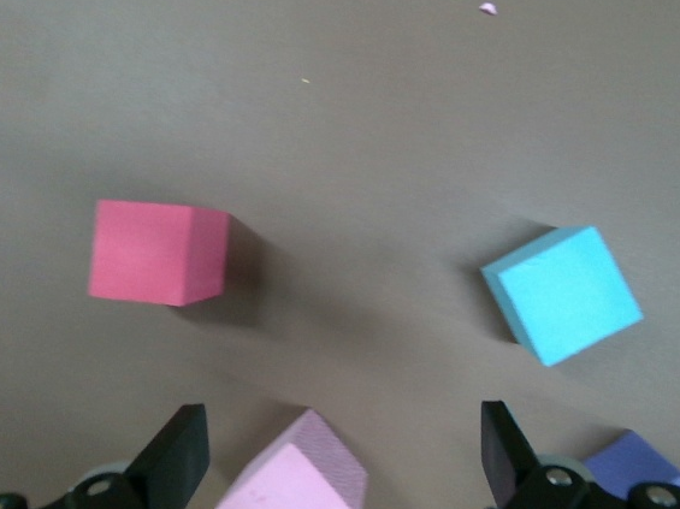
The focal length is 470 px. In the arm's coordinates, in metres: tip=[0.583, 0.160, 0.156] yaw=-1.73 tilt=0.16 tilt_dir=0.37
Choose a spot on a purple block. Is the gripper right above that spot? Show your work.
Purple block: at (628, 462)
Where the gripper would land: (377, 330)
Offset right in the picture ≈ 0.158 m
Offset up in the picture ≈ -0.078 m
Picture right, in the arm's axes = (cos(yaw), sin(yaw)) = (cos(-1.73), sin(-1.73)) = (-0.159, -0.987)
Picture up, in the arm's axes = (-sin(yaw), cos(yaw)) = (0.987, -0.159)
Move = offset right × picture right + offset up × picture up = 0.158 × (-0.159, -0.987) + (-0.078) × (0.987, -0.159) = (-0.102, -0.144) m
Target = tip + move = (0.583, 0.160) + (-0.102, -0.144) = (0.481, 0.016) m
Distance to move = √((-0.102)² + (-0.144)²) = 0.176 m
Lined up (within 0.02 m)? 0.176 ≥ 0.02, so no
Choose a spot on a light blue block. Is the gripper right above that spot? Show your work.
Light blue block: at (561, 291)
Where the gripper would land: (377, 330)
Offset right in the picture ≈ 0.107 m
Offset up in the picture ≈ 0.031 m
Picture right, in the arm's axes = (cos(yaw), sin(yaw)) = (cos(-1.73), sin(-1.73)) = (-0.159, -0.987)
Picture up, in the arm's axes = (-sin(yaw), cos(yaw)) = (0.987, -0.159)
Move = offset right × picture right + offset up × picture up = 0.107 × (-0.159, -0.987) + 0.031 × (0.987, -0.159) = (0.014, -0.111) m
Target = tip + move = (0.583, 0.160) + (0.014, -0.111) = (0.597, 0.049) m
Distance to move = √(0.014² + (-0.111)²) = 0.112 m
Lined up (within 0.02 m)? 0.112 ≥ 0.02, so no
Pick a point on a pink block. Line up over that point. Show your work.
Pink block: at (158, 254)
Where the gripper would land: (377, 330)
Offset right in the picture ≈ -0.124 m
Offset up in the picture ≈ 0.054 m
Picture right, in the arm's axes = (cos(yaw), sin(yaw)) = (cos(-1.73), sin(-1.73)) = (-0.159, -0.987)
Picture up, in the arm's axes = (-sin(yaw), cos(yaw)) = (0.987, -0.159)
Move = offset right × picture right + offset up × picture up = -0.124 × (-0.159, -0.987) + 0.054 × (0.987, -0.159) = (0.073, 0.114) m
Target = tip + move = (0.583, 0.160) + (0.073, 0.114) = (0.656, 0.274) m
Distance to move = √(0.073² + 0.114²) = 0.135 m
Lined up already (within 0.02 m)? 0.135 ≥ 0.02, so no
